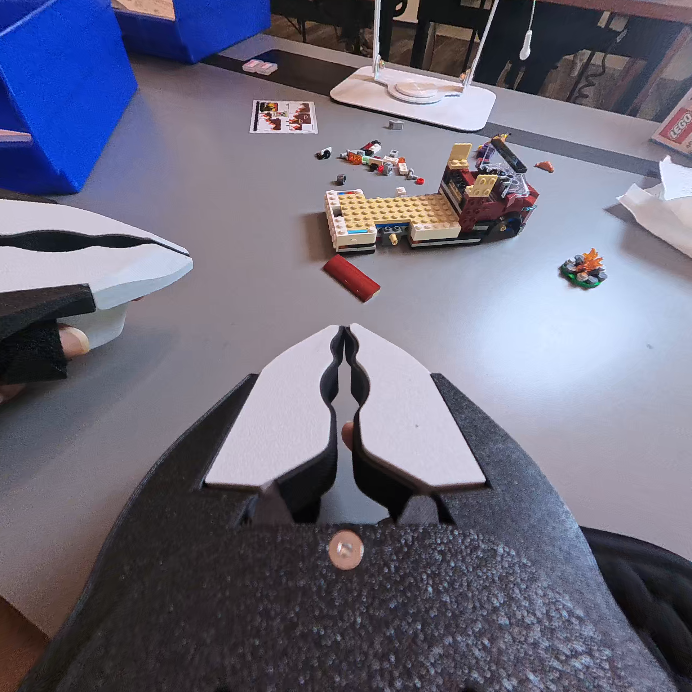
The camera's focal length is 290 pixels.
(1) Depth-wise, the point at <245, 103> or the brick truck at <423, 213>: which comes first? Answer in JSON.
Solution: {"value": "brick truck at <423, 213>"}
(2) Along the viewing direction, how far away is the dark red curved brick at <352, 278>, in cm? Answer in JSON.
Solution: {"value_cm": 22.5}
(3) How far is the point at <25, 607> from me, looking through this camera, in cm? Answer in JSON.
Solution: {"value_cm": 12.2}
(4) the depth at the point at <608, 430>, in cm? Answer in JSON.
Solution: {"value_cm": 17.5}
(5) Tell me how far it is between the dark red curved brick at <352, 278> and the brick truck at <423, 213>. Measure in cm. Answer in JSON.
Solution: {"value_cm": 9.0}
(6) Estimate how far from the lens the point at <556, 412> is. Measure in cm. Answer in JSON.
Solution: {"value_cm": 18.0}
